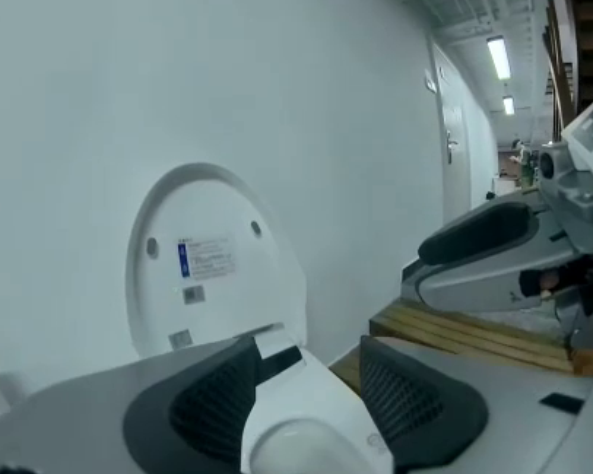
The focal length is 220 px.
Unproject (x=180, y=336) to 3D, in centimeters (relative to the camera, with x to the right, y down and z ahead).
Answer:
(-27.6, 23.7, 47.1)

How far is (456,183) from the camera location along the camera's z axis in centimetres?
195.2

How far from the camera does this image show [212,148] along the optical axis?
1.912 feet

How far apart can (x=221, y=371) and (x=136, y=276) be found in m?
0.47

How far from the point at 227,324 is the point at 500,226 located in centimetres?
57.5

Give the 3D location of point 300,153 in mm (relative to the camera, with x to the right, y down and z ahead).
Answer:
(12, -303, 769)

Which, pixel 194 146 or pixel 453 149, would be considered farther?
pixel 453 149

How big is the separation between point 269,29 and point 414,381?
1006mm

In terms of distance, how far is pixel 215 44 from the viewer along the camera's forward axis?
21.00 inches

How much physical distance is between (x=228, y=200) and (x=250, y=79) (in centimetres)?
42.1

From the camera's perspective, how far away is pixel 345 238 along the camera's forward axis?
963 millimetres

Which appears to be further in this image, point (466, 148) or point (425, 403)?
point (466, 148)

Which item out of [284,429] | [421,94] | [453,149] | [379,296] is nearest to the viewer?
[284,429]

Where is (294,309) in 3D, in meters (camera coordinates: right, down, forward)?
(-0.007, 0.207, 0.608)

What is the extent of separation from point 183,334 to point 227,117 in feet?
1.99

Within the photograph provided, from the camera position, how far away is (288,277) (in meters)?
0.61

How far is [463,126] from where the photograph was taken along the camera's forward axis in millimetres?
2110

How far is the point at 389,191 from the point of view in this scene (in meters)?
1.15

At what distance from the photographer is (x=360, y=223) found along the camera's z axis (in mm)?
1016

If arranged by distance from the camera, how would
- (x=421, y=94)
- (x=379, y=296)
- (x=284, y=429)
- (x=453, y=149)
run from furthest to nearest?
(x=453, y=149) → (x=421, y=94) → (x=379, y=296) → (x=284, y=429)

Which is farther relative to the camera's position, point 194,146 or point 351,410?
point 194,146

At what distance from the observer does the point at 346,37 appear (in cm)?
86.1

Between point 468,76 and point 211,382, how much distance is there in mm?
4233
